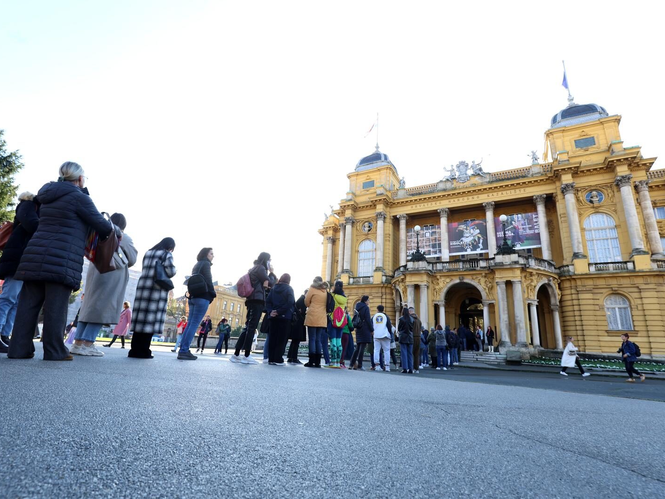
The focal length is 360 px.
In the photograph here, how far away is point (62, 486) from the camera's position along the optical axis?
0.85 m

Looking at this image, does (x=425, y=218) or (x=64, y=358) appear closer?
(x=64, y=358)

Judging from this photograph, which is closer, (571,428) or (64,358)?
(571,428)

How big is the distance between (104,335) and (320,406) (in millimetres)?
47115

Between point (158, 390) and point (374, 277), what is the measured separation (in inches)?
1159

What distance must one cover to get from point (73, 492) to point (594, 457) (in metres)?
2.08

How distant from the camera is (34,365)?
3.12 m

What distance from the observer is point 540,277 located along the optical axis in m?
23.5

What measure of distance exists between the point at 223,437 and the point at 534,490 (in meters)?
1.18

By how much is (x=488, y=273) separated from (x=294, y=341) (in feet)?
62.3

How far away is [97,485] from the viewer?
89 centimetres

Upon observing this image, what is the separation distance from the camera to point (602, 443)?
80.6 inches

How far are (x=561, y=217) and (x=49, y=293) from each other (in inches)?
1253

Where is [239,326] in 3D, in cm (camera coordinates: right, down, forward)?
(-1737, 1426, 6609)

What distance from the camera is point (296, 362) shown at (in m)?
8.44

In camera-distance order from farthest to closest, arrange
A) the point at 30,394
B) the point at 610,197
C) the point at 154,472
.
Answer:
1. the point at 610,197
2. the point at 30,394
3. the point at 154,472

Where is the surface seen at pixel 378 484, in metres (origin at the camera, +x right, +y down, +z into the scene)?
(0.15, 0.75, 1.15)

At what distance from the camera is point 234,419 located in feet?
6.29

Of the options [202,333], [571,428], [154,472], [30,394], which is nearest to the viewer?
[154,472]

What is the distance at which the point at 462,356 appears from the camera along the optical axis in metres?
20.2

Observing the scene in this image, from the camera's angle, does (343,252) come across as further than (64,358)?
Yes

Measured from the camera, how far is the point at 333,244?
40108 mm

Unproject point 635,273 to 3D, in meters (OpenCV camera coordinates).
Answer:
(19.65, 1.55, 23.71)
